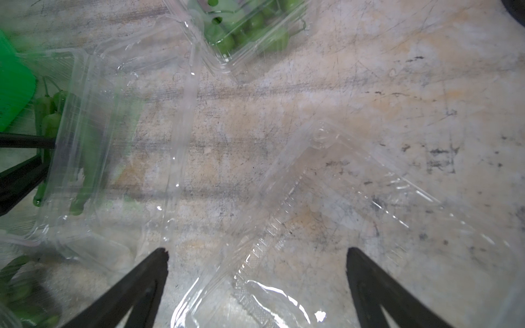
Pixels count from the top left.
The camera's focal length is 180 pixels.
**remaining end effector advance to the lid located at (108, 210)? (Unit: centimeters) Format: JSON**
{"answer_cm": 9.7}

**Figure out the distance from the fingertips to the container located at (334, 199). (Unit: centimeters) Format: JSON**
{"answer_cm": 10.1}

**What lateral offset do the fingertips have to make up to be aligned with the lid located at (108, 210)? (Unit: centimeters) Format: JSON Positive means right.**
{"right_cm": -16.9}

